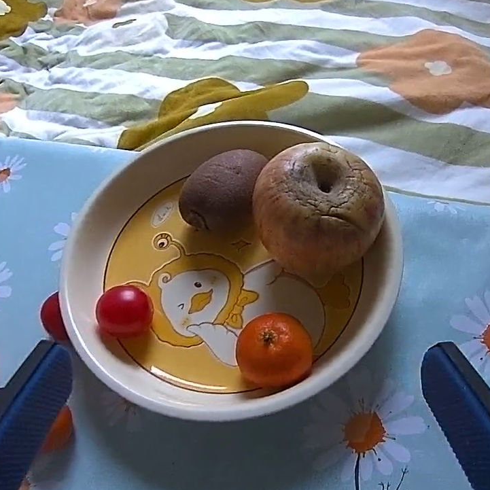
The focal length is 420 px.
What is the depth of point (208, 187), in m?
0.250
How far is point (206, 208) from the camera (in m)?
0.248
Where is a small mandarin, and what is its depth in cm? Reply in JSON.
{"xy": [273, 351], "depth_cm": 19.0}
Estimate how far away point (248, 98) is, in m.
0.621
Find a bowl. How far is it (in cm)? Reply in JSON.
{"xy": [386, 236], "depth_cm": 22.0}
